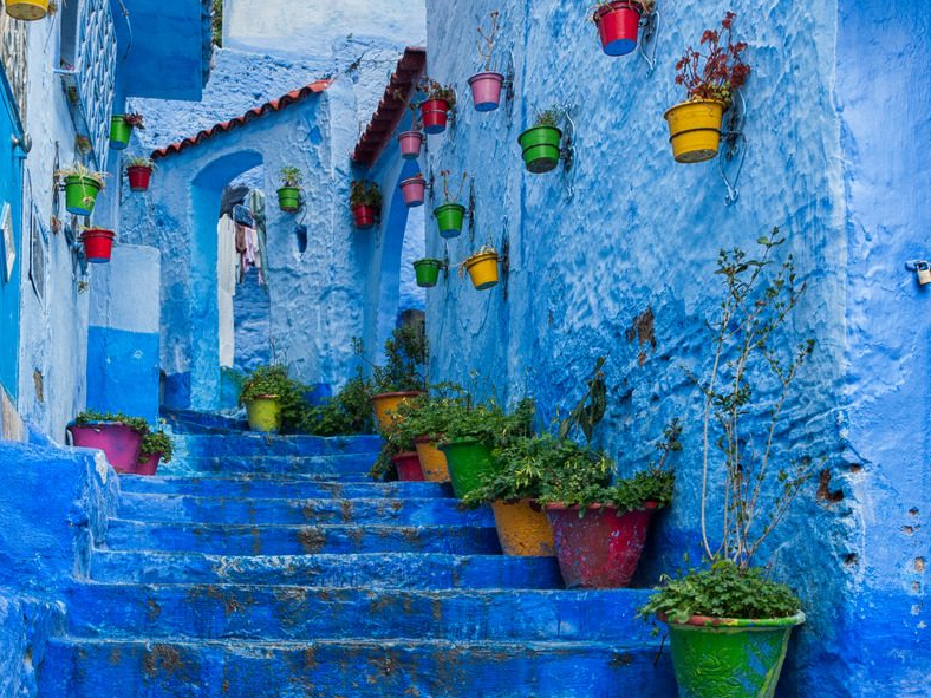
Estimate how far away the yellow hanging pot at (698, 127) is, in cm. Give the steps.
Edge pixels: (694, 98), (694, 163)
True size ~ 27.4 cm
Size in pixels = 163 - 98 = 65 px
Focal length ~ 1640 px
Distance from the camera = focal length * true size / size in pixels = 1640 * 27.4 / 65 = 691.3 cm
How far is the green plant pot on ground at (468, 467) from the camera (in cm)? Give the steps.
Edge pixels: (464, 439), (478, 490)
True size ~ 28.7 cm
Size in pixels = sqrt((478 - 464)**2 + (490 - 439)**2) = 53 px
Distance from the camera = focal length * true size / size in pixels = 1640 * 28.7 / 53 = 888.1 cm
